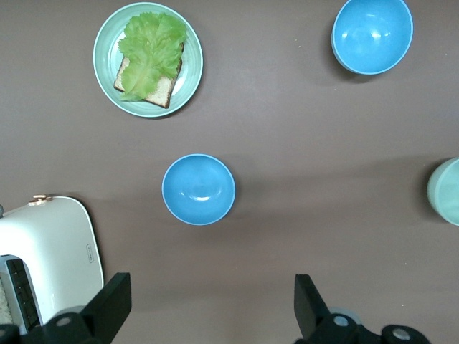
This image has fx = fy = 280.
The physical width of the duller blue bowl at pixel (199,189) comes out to 14 cm.
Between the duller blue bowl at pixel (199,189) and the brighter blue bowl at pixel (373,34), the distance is 43 cm.
